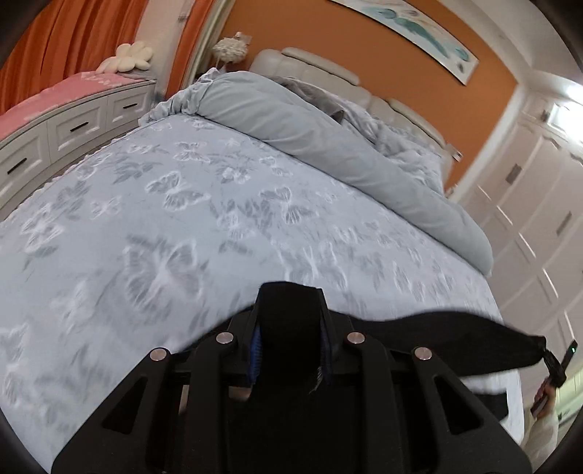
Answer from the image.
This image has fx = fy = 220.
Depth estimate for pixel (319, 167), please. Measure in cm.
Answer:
78.8
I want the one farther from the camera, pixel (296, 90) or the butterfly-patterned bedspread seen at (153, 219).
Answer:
pixel (296, 90)
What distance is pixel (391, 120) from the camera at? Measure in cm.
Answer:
139.9
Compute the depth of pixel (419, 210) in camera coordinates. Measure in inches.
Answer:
31.7
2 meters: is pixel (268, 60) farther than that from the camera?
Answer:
no
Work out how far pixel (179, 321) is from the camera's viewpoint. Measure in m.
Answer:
0.240
